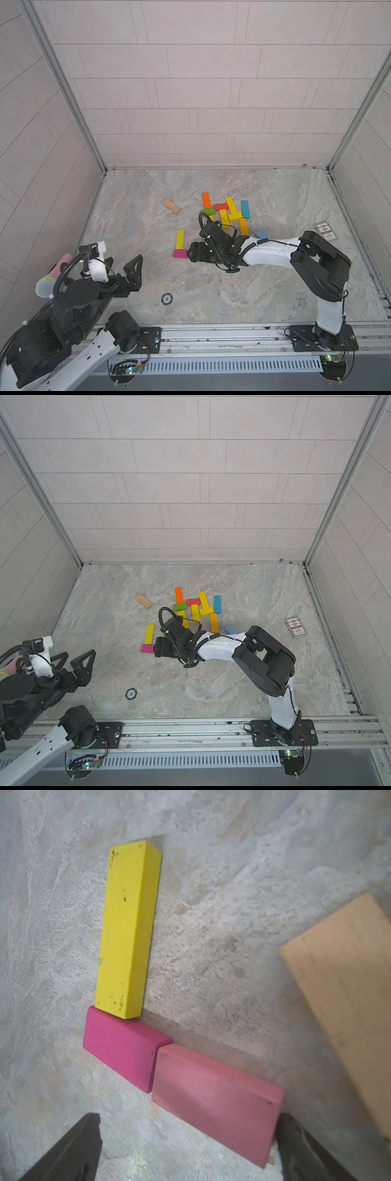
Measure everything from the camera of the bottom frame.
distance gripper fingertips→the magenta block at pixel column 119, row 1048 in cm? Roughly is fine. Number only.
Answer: 6
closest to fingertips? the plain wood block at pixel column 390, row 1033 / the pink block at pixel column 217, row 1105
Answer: pink block
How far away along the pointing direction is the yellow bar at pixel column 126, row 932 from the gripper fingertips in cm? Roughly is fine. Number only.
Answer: 6
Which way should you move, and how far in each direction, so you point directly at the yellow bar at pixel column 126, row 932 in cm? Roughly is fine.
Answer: left 4, up 6
